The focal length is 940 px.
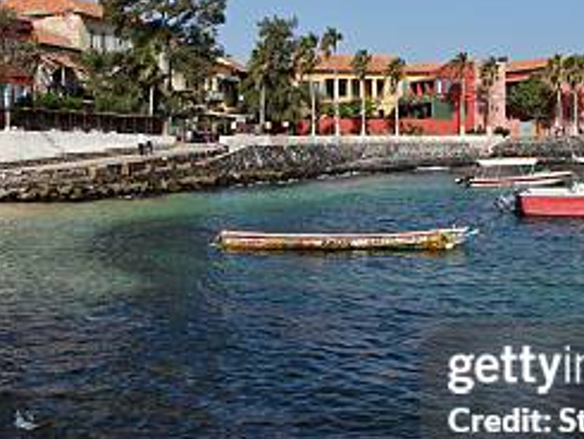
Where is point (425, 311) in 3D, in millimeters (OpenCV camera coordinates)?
(3639, 2510, 25542)

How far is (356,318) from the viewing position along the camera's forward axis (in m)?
24.5

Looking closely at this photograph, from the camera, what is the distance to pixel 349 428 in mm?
15360

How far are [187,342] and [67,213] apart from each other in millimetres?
30153

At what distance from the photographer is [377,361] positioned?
20078 mm

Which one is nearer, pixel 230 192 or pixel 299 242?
pixel 299 242

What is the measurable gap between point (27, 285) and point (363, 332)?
11.9 metres

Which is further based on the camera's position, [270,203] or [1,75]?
[1,75]

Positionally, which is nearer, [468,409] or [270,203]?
[468,409]

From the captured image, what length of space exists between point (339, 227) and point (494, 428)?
3222 cm

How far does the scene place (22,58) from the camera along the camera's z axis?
245 feet

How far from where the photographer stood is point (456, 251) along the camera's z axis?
122 feet

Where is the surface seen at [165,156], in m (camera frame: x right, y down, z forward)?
(-10.71, -5.33, 79.32)

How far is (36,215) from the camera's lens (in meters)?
49.1

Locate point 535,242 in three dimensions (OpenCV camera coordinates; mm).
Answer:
(10586, 995, 40817)

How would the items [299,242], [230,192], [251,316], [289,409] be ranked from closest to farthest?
[289,409] → [251,316] → [299,242] → [230,192]

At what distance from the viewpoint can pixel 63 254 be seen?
3599cm

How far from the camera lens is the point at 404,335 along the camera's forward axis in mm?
22646

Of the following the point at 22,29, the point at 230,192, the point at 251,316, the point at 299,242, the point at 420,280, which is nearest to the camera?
the point at 251,316

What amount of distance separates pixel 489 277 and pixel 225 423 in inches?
674

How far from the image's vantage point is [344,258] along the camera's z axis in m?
35.0

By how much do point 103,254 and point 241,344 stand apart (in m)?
15.8

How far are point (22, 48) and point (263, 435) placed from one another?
64398 mm
